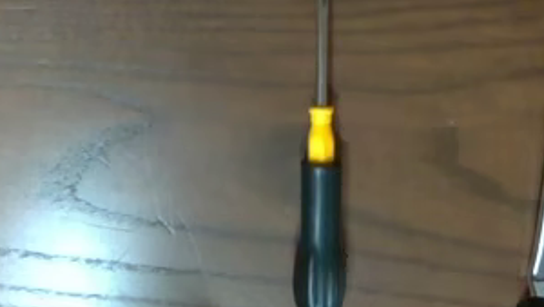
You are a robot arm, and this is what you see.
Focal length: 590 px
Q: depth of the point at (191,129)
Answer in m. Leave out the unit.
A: 0.26
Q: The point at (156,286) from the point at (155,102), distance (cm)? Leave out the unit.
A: 9
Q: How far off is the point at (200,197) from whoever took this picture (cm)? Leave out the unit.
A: 27
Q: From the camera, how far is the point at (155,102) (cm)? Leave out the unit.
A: 26
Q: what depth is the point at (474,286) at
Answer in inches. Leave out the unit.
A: 11
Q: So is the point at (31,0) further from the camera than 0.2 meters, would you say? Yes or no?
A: Yes.
